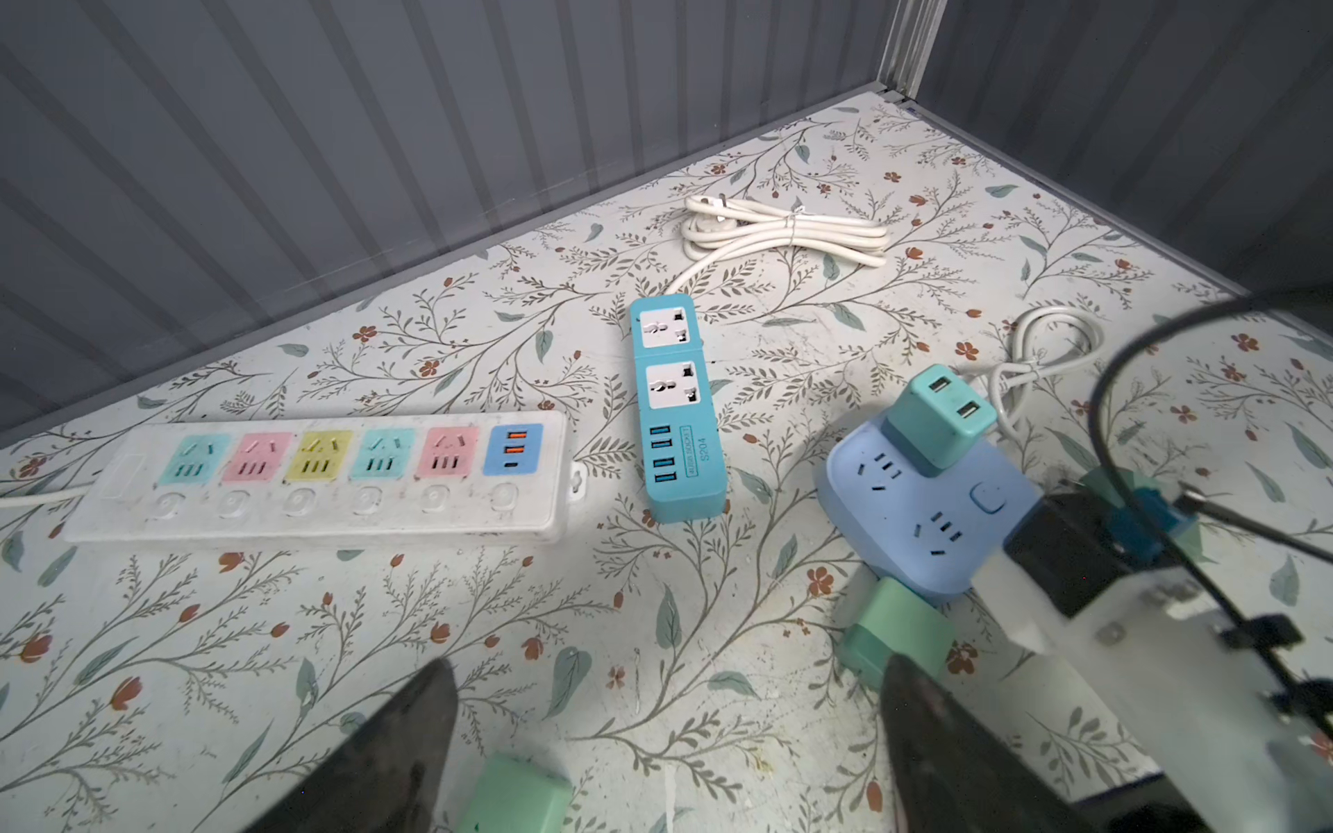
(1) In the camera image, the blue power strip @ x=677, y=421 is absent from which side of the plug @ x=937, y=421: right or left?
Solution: right
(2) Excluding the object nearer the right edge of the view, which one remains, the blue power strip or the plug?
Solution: the blue power strip
